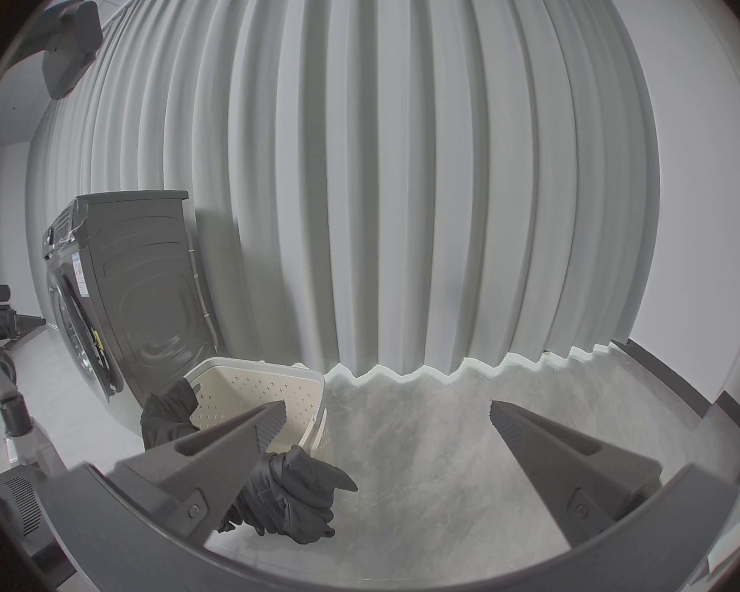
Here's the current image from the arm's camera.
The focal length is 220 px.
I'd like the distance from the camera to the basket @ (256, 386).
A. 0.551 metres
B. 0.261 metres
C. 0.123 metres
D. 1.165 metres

A. 0.551 metres

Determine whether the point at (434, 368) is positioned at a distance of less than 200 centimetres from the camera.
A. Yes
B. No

A. Yes

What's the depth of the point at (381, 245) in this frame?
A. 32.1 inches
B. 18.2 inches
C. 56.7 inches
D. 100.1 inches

A. 32.1 inches

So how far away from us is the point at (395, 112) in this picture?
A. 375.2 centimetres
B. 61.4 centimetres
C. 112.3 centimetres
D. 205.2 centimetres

B. 61.4 centimetres

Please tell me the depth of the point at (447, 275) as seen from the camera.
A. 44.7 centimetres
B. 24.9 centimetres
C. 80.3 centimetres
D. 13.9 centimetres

C. 80.3 centimetres

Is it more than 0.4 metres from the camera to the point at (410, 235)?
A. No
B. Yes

B. Yes

